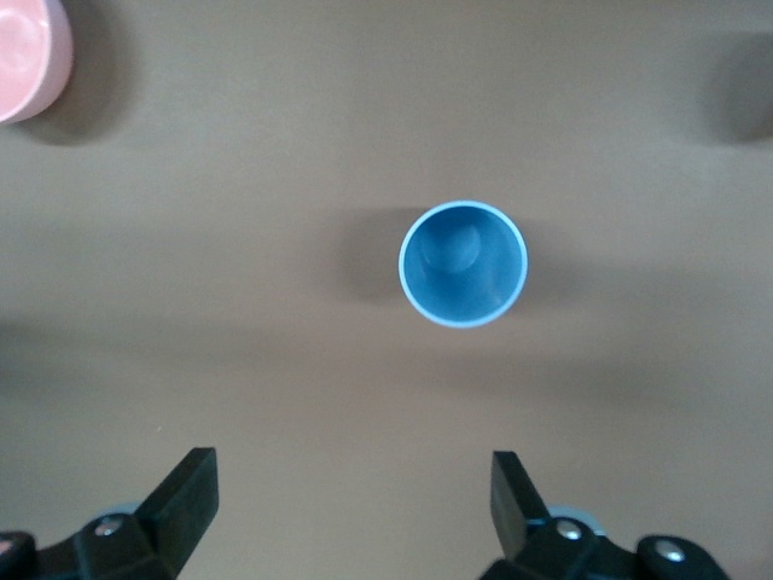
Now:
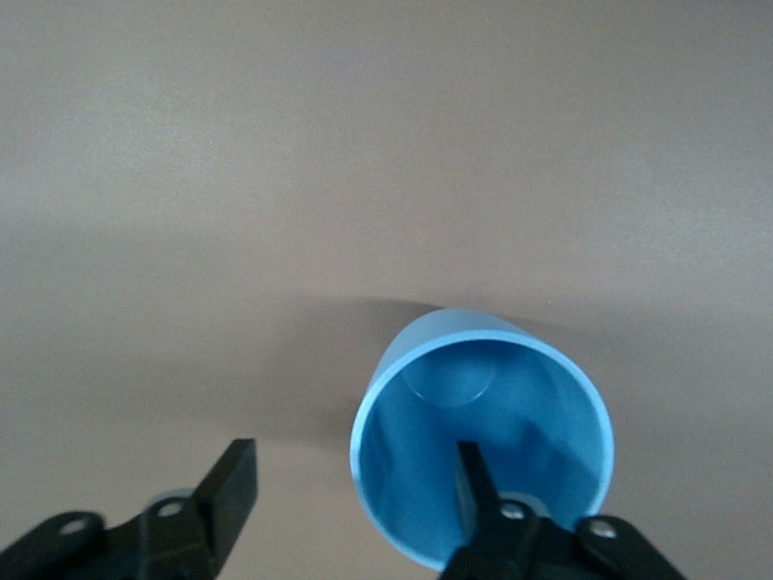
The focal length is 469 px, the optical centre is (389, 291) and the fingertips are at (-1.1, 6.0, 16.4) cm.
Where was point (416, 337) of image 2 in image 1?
[425, 211]
